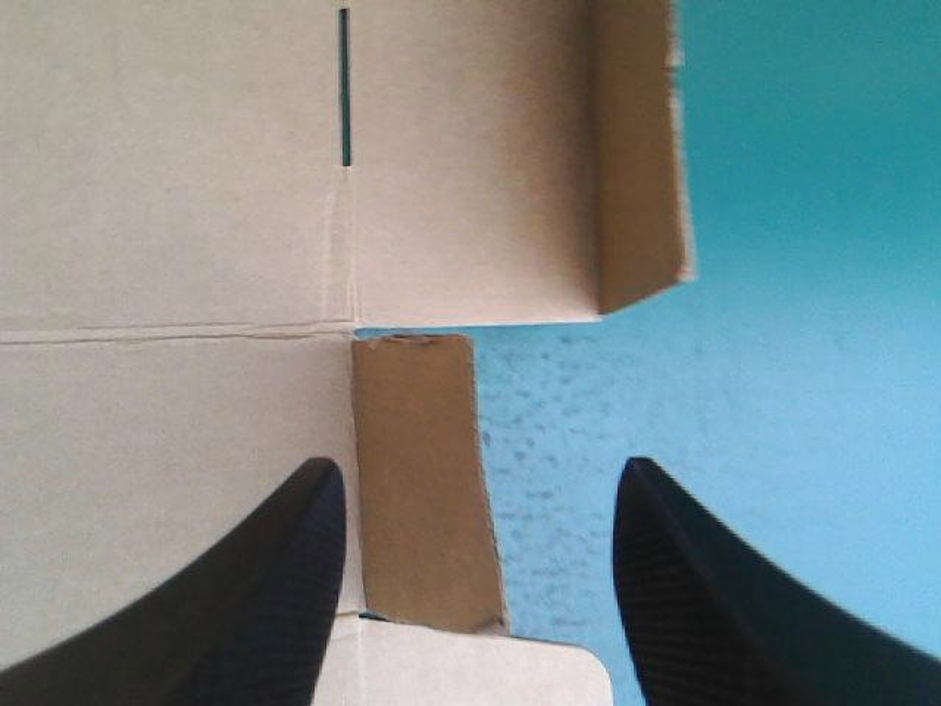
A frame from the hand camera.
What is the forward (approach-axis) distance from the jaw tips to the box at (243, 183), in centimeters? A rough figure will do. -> 15 cm
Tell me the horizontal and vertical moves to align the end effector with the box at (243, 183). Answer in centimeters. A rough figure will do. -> 8 cm left / 3 cm up
